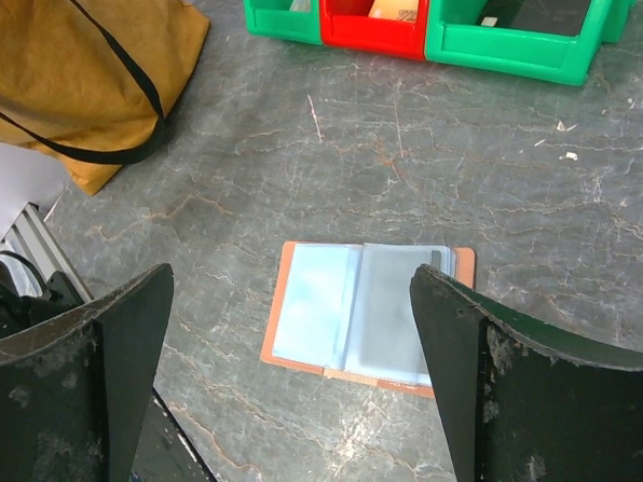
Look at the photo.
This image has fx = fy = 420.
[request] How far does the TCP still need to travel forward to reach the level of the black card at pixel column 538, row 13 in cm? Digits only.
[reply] 25.8
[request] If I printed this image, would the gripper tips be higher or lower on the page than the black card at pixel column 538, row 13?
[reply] lower
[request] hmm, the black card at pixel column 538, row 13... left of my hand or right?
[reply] right
